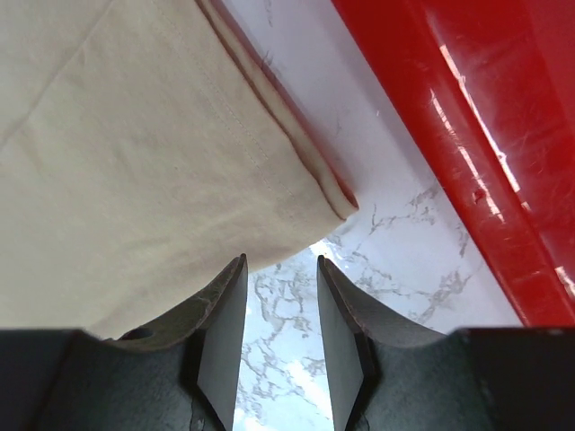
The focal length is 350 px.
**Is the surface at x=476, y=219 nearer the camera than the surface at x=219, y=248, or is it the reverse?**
Looks like the surface at x=476, y=219.

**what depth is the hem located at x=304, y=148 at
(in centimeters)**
Somewhere near 16.9cm.

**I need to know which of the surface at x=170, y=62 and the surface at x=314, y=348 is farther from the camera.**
The surface at x=314, y=348 is more distant.

